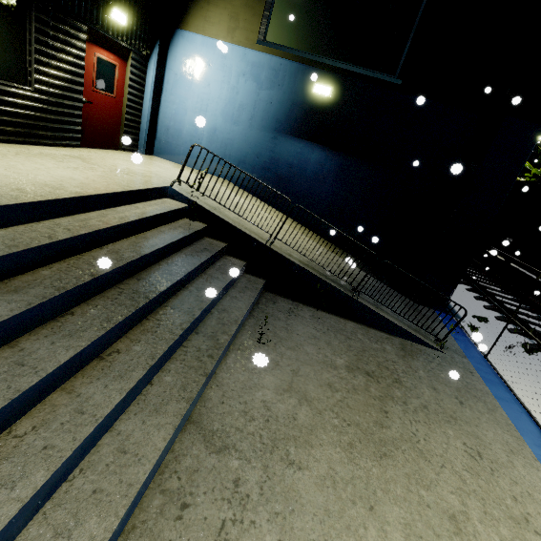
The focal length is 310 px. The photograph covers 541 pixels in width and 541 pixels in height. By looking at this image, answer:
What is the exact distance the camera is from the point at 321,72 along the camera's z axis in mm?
8133

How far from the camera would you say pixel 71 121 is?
6.74m

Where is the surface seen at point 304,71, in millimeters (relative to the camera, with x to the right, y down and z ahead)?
(926, -5377, 8189)

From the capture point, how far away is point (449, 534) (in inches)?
114

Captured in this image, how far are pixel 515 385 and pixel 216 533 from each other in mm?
6308

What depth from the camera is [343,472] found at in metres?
3.17

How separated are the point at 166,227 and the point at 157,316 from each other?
7.11 ft

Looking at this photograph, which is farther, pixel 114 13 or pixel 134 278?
pixel 114 13

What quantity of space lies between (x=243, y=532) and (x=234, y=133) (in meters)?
9.08

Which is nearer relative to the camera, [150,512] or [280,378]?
[150,512]

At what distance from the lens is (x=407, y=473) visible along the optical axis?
338 centimetres

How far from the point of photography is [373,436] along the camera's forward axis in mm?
3727

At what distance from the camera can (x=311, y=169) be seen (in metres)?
8.95

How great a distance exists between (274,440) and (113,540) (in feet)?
5.36

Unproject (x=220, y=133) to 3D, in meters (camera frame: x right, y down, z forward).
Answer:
(-1.49, -4.12, 9.13)

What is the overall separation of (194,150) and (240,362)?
746cm

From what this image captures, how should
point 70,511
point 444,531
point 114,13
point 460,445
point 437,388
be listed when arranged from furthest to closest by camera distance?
point 114,13 → point 437,388 → point 460,445 → point 444,531 → point 70,511

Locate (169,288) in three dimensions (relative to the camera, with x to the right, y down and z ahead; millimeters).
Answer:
(-1389, 249, 4200)

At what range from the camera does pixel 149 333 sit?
140 inches

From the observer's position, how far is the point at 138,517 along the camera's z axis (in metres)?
2.35

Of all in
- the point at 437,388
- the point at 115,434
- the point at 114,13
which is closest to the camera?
the point at 115,434

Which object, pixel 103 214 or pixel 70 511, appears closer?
pixel 70 511

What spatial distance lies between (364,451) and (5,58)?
8196 millimetres
